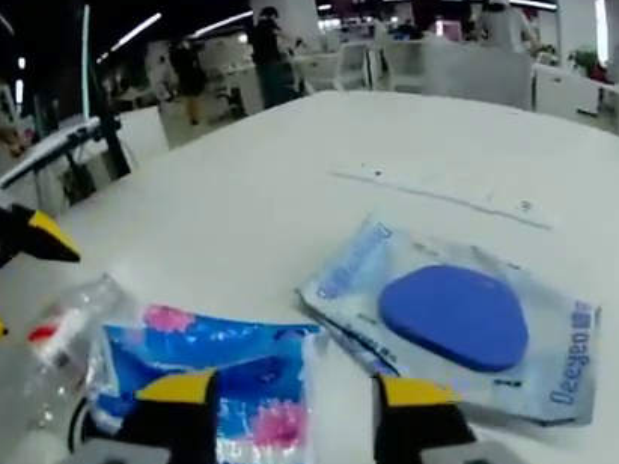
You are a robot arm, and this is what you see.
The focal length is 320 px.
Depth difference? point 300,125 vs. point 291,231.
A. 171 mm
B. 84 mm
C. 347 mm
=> C. 347 mm
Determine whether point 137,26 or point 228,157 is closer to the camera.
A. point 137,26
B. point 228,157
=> B. point 228,157
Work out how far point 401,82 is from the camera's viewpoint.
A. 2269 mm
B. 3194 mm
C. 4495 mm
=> A. 2269 mm
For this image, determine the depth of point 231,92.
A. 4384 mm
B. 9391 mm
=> A. 4384 mm
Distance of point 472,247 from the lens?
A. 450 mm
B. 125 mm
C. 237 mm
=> C. 237 mm
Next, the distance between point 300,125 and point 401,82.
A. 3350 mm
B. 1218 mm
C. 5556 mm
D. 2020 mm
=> D. 2020 mm
